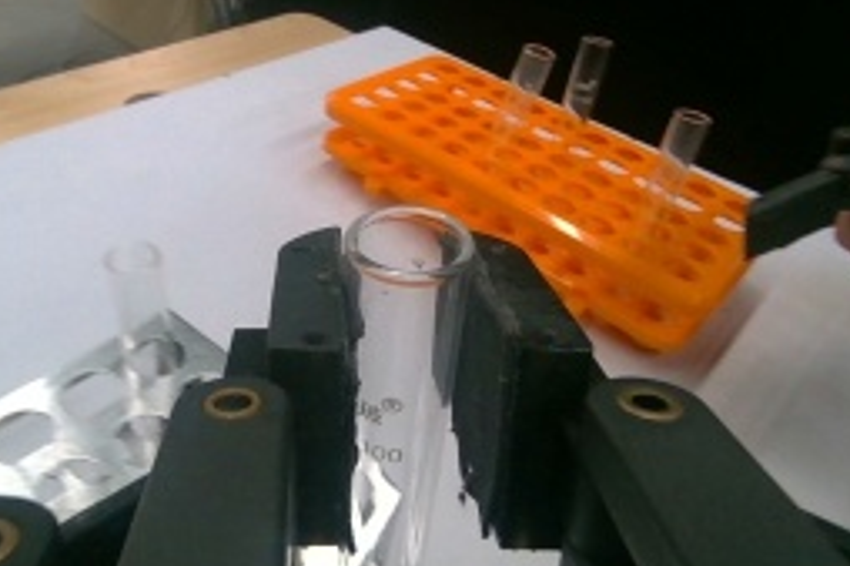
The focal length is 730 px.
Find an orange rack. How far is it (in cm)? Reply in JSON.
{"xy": [634, 249], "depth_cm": 35.3}
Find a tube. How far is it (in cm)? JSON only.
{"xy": [406, 242], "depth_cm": 10.2}
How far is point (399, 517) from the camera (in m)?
0.102
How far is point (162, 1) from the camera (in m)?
1.882
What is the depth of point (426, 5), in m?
1.351
